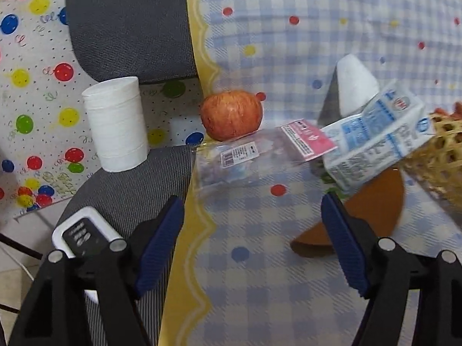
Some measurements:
Query: Pretend the robot grabs the pink label and brings it to the red apple. Does the gripper carry it left or right in the frame? Answer in JSON.
Result: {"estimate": "left"}
Query: From the camera's view, to reach the red apple, which way must the white paper roll travel horizontally? Answer in JSON.
Result: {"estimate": "right"}
Query: quick one: in the image, would the dark screen go down or up to get to the red apple? Answer in JSON.
Result: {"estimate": "up"}
Query: i need to know: does the dark screen go farther from the camera or closer to the camera when it's moved to the pink label? Answer in JSON.
Result: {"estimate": "farther"}
Query: Would a person carrying the dark screen over to the pink label have to move it toward the right or the left side of the photo? Answer in JSON.
Result: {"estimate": "right"}
Query: Considering only width, is the red apple narrow enough to pass between fingers opened to 4.5cm? Answer in JSON.
Result: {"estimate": false}
Query: From what you can see on screen, is the dark screen up or down from the white paper roll? Answer in JSON.
Result: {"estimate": "down"}
